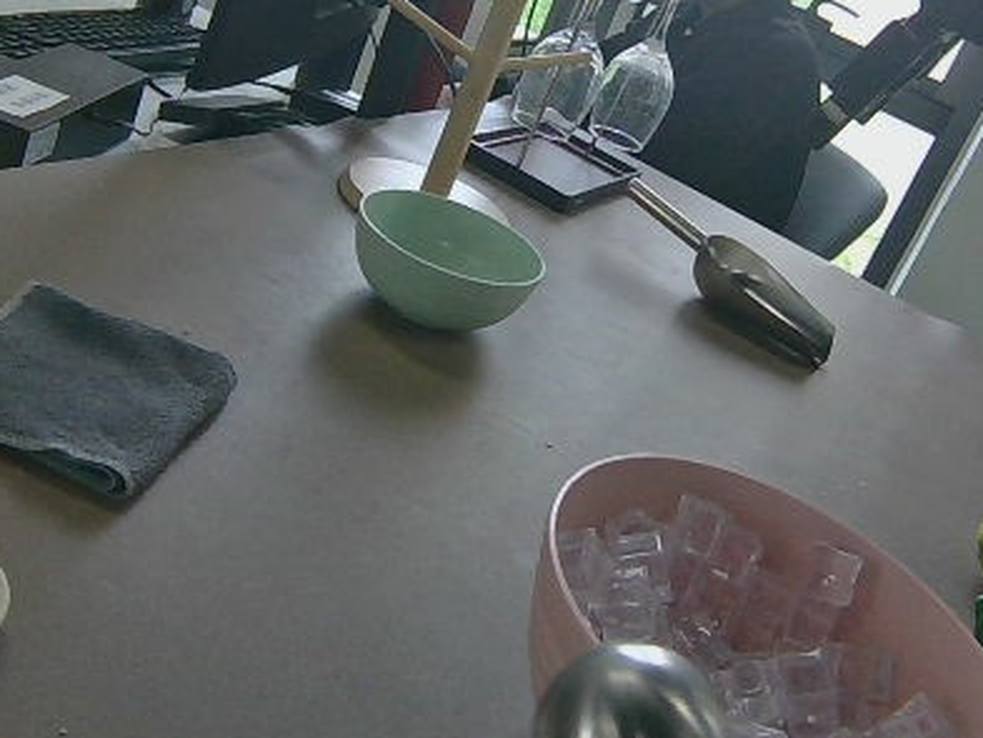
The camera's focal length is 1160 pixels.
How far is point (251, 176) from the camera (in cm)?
89.1
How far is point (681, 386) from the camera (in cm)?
85.4
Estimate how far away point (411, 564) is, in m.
0.549
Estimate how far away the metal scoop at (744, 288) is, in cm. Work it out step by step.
Real size ≈ 24.0 cm
Edges: (631, 181), (822, 361)
Apparent size = √((822 − 631)² + (361 − 181)²) = 262 px
Distance = focal length × real size ÷ apparent size = 1160 × 24.0 ÷ 262 = 106.3 cm
